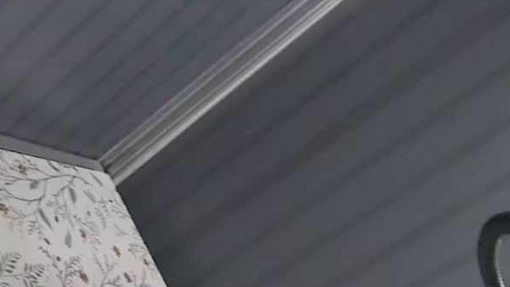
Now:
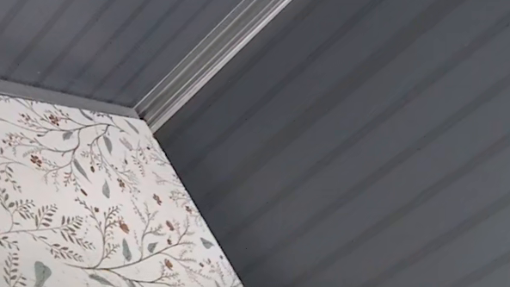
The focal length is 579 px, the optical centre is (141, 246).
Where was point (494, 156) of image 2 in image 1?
[427, 233]
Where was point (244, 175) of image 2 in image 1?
[200, 233]
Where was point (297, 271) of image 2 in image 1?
out of view
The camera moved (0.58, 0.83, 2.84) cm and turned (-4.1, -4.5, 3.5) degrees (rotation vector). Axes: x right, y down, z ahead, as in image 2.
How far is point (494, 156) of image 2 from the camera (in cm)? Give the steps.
Match in image 1: (427, 233)
Lens distortion: small, but non-square pixels can throw off triangulation
Estimated depth ≈ 71.9 cm
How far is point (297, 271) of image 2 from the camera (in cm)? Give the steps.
Match in image 1: out of view, so can't triangulate
Estimated depth ≈ 85.8 cm
